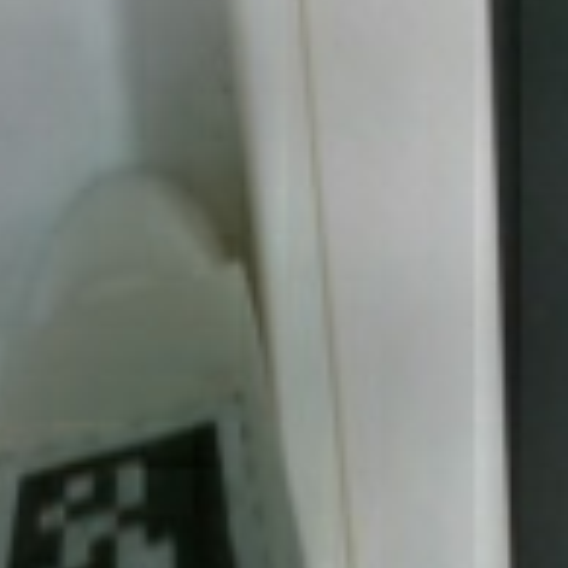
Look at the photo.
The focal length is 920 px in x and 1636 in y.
Of the pair pixel (202, 354) and pixel (149, 120), the one farther out is pixel (149, 120).
For pixel (483, 90) versus pixel (137, 447), closer to the camera is pixel (137, 447).
The z-distance from the camera to pixel (383, 453) is 12.4 centimetres.
The distance from pixel (73, 430) to pixel (383, 453) is 4.7 centimetres.
